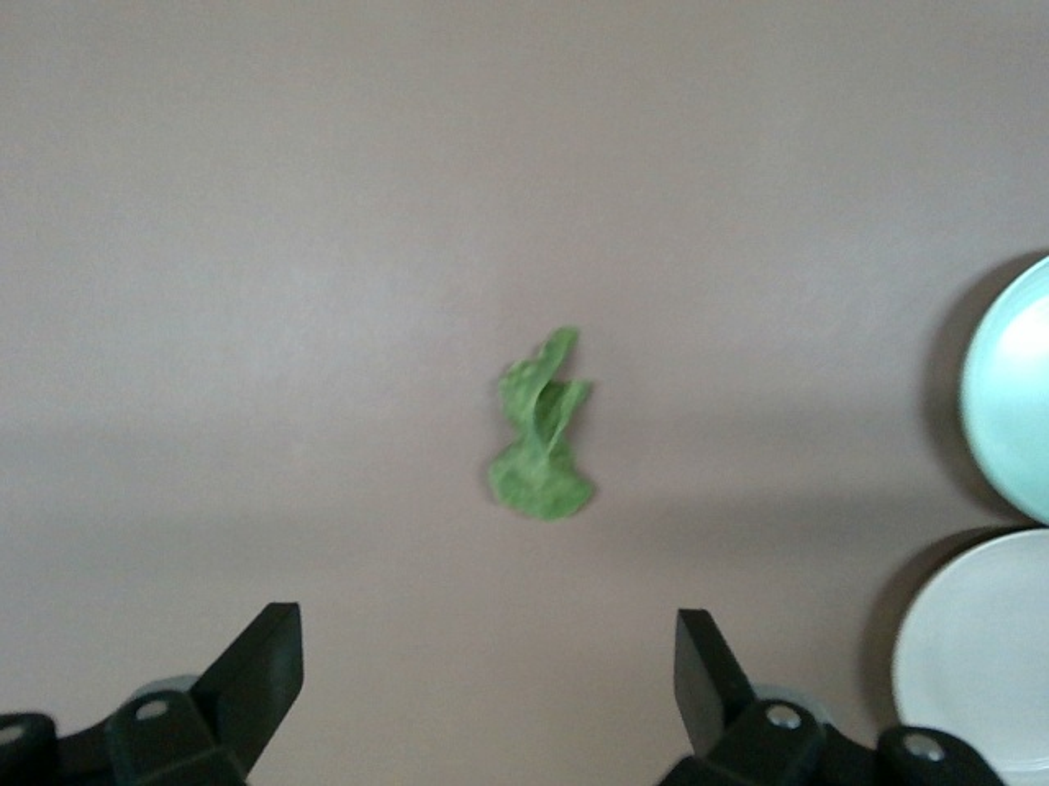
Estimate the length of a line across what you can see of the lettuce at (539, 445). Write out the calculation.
Real size ≈ 11.7 cm
Edge pixels: (538, 349), (541, 518)
Apparent size = √((541 - 538)² + (518 - 349)²) = 169 px
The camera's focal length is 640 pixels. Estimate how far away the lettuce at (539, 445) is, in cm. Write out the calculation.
Depth = focal length × real size / apparent size = 640 × 11.7 / 169 = 44.3 cm
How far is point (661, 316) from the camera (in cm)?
44.7
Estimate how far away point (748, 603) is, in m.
0.46
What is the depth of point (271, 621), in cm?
14.2
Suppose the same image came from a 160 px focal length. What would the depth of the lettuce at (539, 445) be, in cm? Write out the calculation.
Depth = focal length × real size / apparent size = 160 × 11.7 / 169 = 11.1 cm
